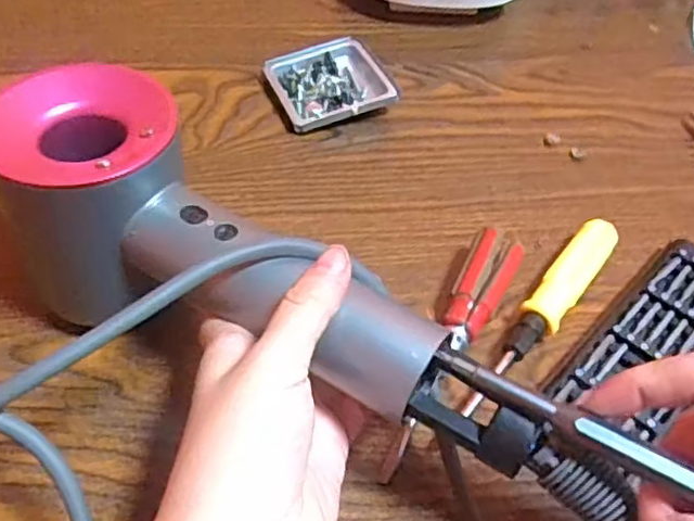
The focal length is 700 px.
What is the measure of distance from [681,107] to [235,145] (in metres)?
0.30

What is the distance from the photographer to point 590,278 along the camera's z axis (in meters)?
0.36

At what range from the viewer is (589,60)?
0.51m

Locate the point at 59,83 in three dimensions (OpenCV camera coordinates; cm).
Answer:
(-11.8, -7.3, 28.2)

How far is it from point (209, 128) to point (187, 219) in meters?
0.17

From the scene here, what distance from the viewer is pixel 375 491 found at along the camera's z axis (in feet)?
0.94

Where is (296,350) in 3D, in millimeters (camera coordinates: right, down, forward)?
(-16, 29, 223)

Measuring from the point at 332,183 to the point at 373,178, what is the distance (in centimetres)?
2.5

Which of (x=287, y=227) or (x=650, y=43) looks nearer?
(x=287, y=227)

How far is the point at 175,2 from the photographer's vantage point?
51.9 centimetres

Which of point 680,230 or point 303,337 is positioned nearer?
point 303,337

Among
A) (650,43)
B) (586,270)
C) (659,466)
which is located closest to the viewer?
(659,466)

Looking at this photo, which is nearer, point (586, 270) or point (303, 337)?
point (303, 337)

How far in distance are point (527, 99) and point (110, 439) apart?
1.119 ft

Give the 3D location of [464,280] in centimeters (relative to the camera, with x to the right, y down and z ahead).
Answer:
(5.6, 1.0, 33.8)

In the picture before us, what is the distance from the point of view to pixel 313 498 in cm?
22.3

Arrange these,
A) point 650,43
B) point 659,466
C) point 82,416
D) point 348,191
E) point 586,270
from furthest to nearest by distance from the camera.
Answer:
1. point 650,43
2. point 348,191
3. point 586,270
4. point 82,416
5. point 659,466

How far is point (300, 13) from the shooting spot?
0.52 m

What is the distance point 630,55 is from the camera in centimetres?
51.5

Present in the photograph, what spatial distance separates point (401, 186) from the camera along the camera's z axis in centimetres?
40.9

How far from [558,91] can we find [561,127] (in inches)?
1.50

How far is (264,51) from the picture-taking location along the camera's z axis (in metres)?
0.48

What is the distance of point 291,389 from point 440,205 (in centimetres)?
20.8
